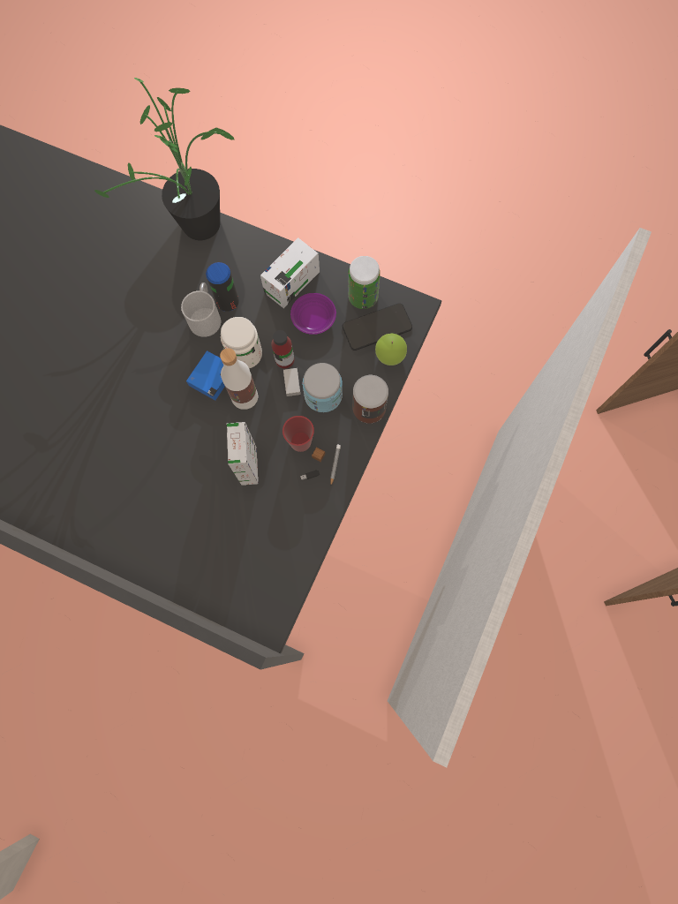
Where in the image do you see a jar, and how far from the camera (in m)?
[322, 387], 1.474 m

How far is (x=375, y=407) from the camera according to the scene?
1450 mm

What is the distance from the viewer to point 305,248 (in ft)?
5.185

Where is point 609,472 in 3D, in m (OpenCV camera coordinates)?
(0.855, 0.066, 2.212)

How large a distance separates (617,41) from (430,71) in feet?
2.390

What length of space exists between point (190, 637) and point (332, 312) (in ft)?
3.567

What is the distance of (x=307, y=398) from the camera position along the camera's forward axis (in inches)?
59.45

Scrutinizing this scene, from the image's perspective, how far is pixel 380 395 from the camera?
145.3 cm

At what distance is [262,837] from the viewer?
6.373 ft

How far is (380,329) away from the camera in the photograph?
5.263ft

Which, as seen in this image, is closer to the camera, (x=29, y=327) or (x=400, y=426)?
(x=29, y=327)

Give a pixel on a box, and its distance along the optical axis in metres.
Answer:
(207, 376), 1.554 metres

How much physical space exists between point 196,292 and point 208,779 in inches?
53.32

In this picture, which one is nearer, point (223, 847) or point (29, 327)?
point (29, 327)

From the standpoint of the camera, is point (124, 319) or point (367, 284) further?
point (124, 319)

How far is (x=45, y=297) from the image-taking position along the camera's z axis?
5.400ft

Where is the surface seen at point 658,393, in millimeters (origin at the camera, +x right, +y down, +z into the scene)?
(1024, -188, 2245)

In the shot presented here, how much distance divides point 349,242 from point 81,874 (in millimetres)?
2101

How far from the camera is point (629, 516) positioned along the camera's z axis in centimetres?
217.3
